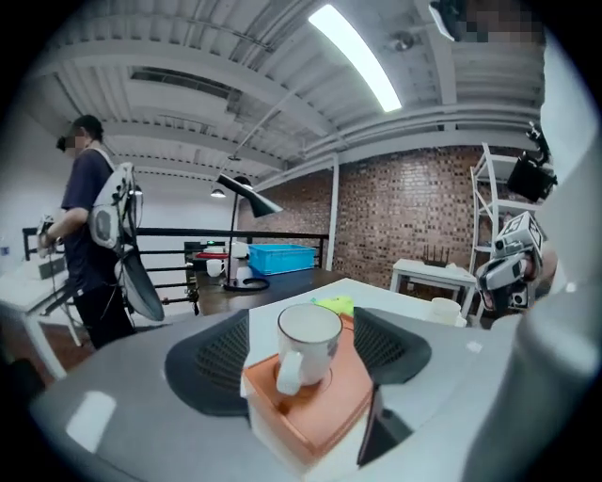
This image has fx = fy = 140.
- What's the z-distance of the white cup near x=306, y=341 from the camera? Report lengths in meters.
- 0.12 m
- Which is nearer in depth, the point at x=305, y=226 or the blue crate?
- the blue crate
